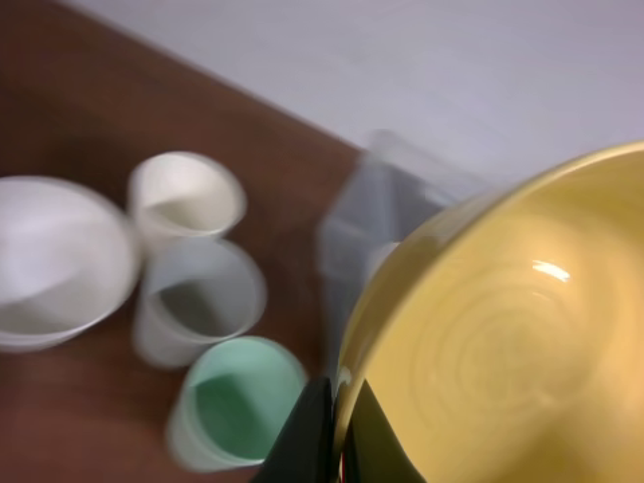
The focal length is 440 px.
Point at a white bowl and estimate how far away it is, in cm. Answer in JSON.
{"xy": [24, 255], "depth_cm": 31.3}
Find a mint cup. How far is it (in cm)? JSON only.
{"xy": [246, 380], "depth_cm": 31.4}
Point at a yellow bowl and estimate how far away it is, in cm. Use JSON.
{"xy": [556, 344], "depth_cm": 13.2}
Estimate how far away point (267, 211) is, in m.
0.473
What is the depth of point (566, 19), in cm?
50.4
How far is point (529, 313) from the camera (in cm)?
12.9
